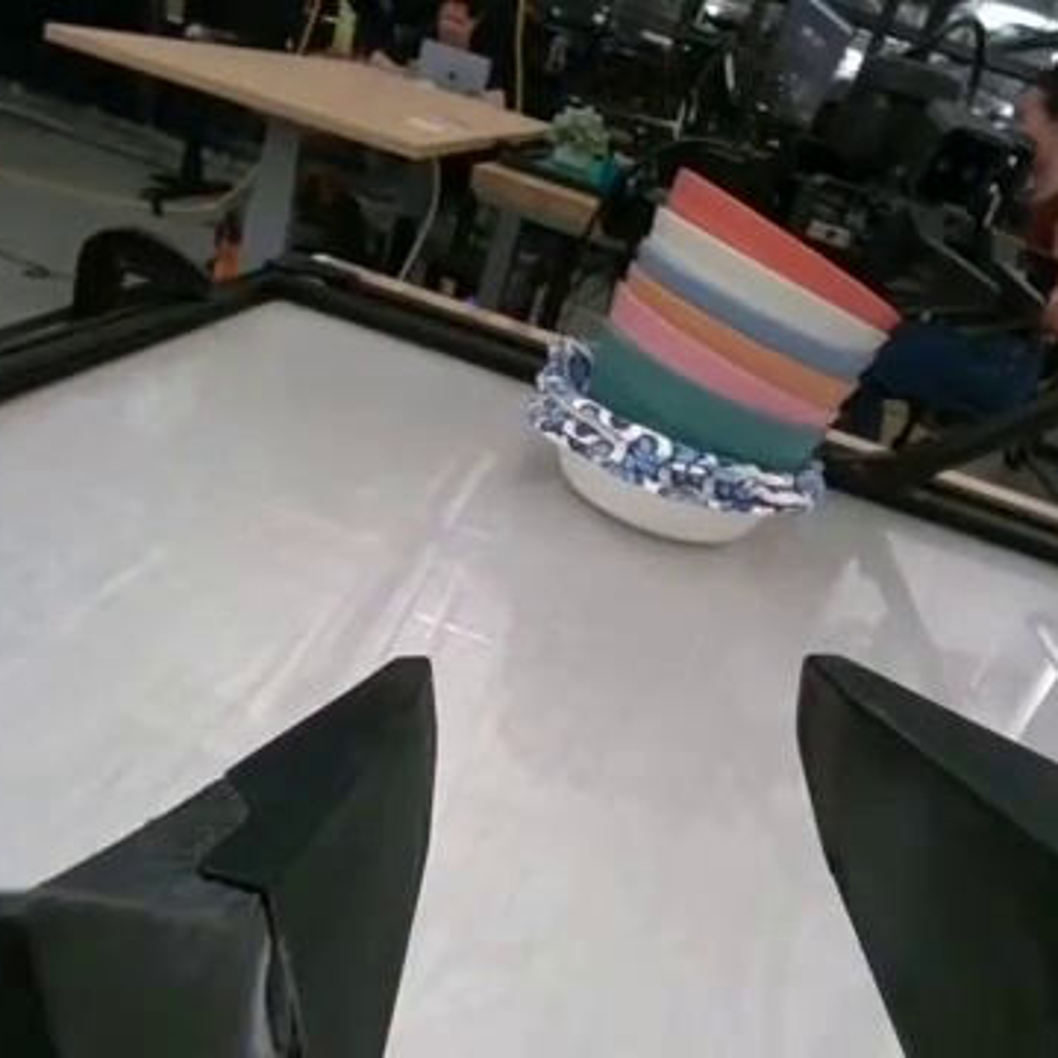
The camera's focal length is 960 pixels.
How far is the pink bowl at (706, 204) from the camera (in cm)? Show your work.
True span: about 14.1 cm
Edges: (673, 185), (897, 326)
Span in pixels = sqrt((897 - 673)^2 + (326 - 185)^2) = 265 px
Distance from the camera = focal length * true span / span in pixels = 960 * 14.1 / 265 = 51.1 cm
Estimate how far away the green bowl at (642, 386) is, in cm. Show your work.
True span: about 13.3 cm
Edges: (595, 358), (801, 465)
Span in pixels = sqrt((801 - 595)^2 + (465 - 358)^2) = 232 px
Distance from the camera = focal length * true span / span in pixels = 960 * 13.3 / 232 = 55.0 cm
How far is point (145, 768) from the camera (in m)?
0.286
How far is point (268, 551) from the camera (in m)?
0.426
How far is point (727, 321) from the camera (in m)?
0.493
